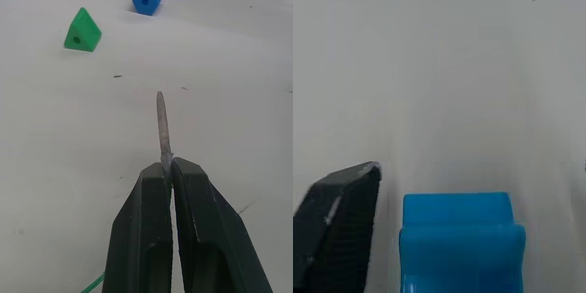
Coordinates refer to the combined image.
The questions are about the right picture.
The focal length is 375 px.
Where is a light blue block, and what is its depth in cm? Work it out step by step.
Location: (462, 258)
Opposite edges: (400, 259), (522, 257)
Size in the image = √((522 - 400)² + (259 - 257)²) = 122 px
Actual size ≈ 2.9 cm
Depth = focal length × actual size / size in the image = 375 × 2.9 / 122 = 8.9 cm
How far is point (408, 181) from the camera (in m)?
0.132
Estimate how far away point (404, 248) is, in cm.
8.7
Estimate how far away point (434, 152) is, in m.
0.141
